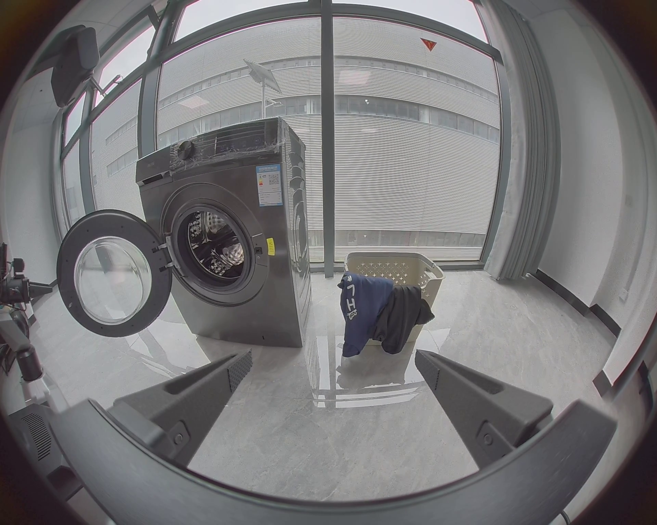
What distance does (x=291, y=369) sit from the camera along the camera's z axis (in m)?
0.637

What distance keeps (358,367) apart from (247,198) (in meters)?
0.719

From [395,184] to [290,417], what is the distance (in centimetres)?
141.8

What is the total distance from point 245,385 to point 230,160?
0.767 meters

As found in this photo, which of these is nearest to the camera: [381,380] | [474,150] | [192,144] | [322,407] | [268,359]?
[192,144]

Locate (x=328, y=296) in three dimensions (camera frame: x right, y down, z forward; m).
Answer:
(-0.003, 0.213, 1.097)

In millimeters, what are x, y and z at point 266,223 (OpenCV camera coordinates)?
(-178, -111, 483)

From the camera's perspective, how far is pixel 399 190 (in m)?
1.184

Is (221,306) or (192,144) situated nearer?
(192,144)

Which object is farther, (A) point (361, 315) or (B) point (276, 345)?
(B) point (276, 345)

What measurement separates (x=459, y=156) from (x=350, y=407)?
5.555 ft

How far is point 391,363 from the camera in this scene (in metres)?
0.650

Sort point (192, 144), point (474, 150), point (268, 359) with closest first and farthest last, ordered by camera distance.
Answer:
point (192, 144) → point (268, 359) → point (474, 150)

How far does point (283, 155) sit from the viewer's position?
417mm

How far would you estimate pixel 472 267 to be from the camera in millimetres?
1371

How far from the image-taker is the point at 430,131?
982 millimetres

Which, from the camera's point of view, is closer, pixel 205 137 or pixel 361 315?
pixel 205 137

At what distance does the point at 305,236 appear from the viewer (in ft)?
2.585

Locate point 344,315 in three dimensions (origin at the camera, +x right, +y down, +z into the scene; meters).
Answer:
(0.055, 0.189, 0.615)

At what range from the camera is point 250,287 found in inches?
23.25

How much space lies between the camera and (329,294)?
1.118m

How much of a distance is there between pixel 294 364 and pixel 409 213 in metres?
1.243

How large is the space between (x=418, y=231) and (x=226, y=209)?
132.6cm
